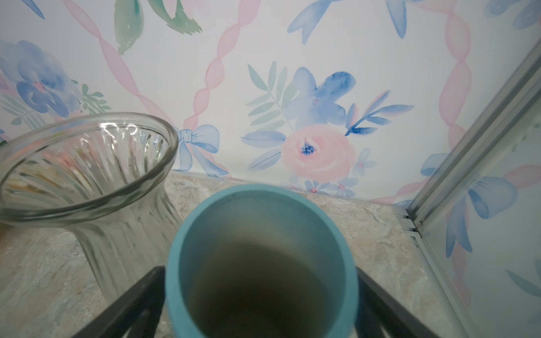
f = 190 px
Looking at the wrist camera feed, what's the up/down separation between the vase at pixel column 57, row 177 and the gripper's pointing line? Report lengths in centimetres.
In the eye-in-hand camera, the up/down gap between the gripper's aim and the vase at pixel column 57, row 177 is 2.9 cm up.
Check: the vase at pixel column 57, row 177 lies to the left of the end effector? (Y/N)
Y
